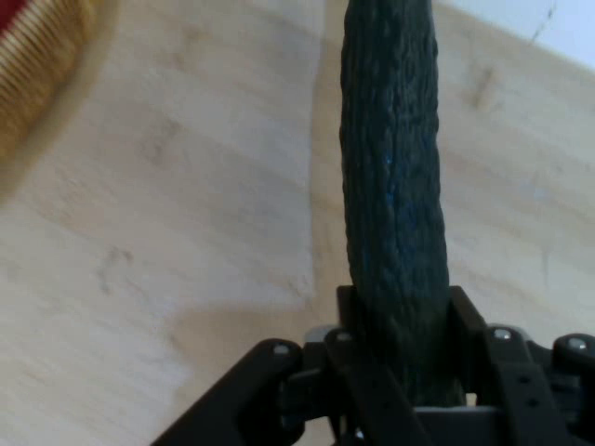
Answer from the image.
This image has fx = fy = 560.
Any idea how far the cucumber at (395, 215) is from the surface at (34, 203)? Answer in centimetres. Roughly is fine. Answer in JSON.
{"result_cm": 21}
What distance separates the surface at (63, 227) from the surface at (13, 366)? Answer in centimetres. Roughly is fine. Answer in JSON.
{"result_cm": 7}
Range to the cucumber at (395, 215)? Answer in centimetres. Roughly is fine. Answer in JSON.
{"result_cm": 16}
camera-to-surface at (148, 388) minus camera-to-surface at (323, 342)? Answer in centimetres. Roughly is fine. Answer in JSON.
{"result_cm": 12}
